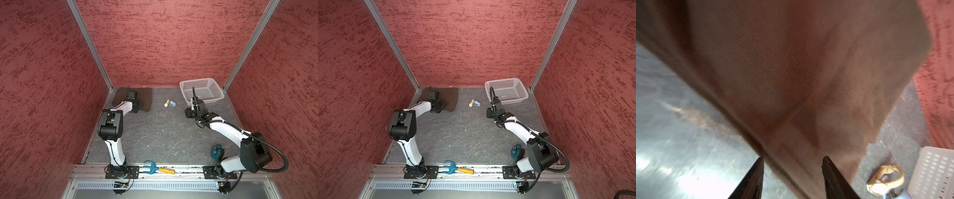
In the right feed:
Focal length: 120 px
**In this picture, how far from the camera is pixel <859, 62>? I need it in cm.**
I'd say 12.9 cm.

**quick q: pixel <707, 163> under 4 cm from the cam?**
No

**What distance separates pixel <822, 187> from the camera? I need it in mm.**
Looks like 144 mm.

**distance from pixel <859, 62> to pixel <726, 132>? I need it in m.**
Estimated: 0.153 m.

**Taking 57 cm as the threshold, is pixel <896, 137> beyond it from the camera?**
No

